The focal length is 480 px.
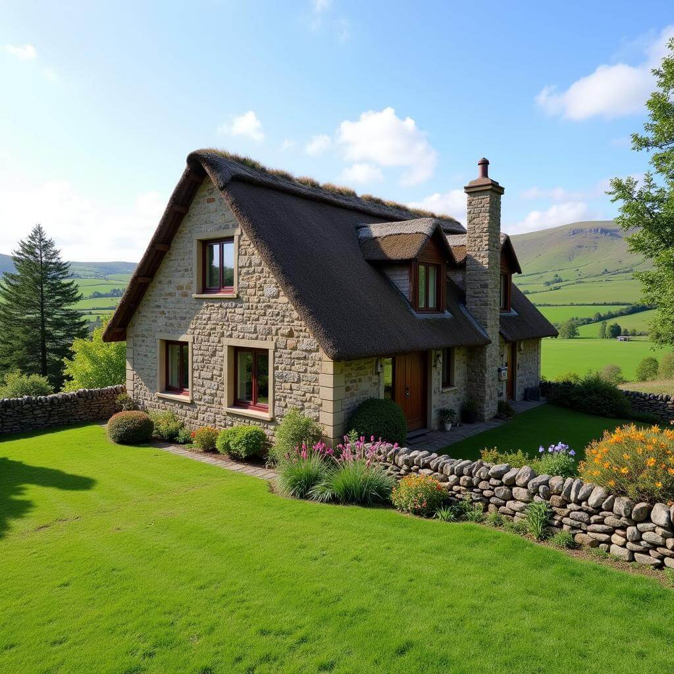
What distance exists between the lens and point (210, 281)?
14.5 metres

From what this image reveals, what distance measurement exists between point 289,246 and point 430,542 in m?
7.93

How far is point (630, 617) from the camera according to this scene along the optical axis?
5.64 metres

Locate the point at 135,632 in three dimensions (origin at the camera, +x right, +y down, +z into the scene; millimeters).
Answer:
(-2314, 3397, 5523)

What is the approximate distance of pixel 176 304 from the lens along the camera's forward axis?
597 inches

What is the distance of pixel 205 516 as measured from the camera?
884 cm

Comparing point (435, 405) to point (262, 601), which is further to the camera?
point (435, 405)

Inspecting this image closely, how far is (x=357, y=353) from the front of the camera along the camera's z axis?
1100cm

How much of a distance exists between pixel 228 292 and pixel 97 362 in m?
14.0

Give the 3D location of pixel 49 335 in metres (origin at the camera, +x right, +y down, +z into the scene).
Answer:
(-22.39, -0.13, 37.41)

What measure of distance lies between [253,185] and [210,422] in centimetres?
702

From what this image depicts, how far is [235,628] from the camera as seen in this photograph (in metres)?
5.54

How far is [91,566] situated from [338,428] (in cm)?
578

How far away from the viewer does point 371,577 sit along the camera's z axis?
21.7ft

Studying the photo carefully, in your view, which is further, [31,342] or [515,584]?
[31,342]

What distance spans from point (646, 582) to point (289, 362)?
8216mm

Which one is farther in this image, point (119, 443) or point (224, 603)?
point (119, 443)

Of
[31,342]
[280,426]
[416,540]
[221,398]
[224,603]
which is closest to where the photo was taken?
[224,603]

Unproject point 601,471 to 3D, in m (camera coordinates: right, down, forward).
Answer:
(4.20, 2.14, 7.63)

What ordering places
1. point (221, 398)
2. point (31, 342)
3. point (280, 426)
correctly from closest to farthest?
point (280, 426) < point (221, 398) < point (31, 342)

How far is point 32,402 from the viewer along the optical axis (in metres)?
16.3

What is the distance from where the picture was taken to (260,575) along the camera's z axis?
6691 millimetres

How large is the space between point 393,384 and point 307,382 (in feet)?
10.4
